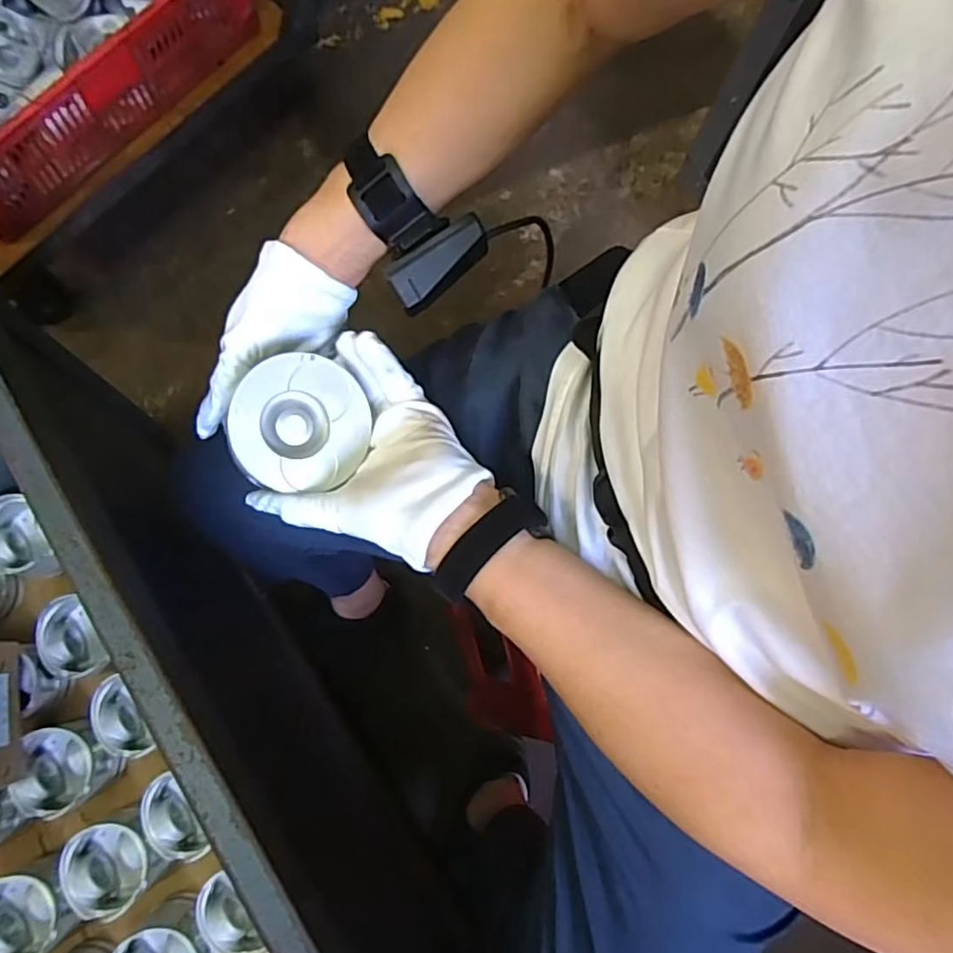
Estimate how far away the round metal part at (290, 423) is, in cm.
41.7
